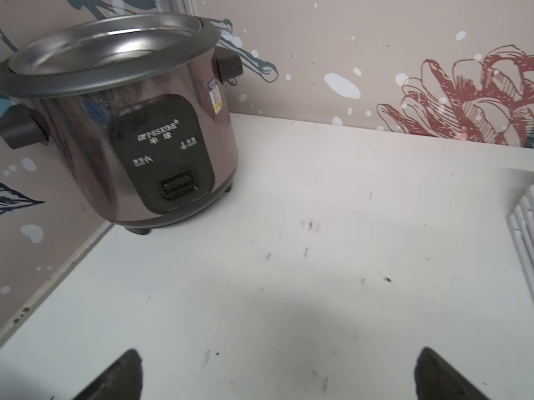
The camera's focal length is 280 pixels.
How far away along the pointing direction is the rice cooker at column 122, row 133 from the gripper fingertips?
0.160m
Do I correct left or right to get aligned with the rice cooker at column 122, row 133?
left
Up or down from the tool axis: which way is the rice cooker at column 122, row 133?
up
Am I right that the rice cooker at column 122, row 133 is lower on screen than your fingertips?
no
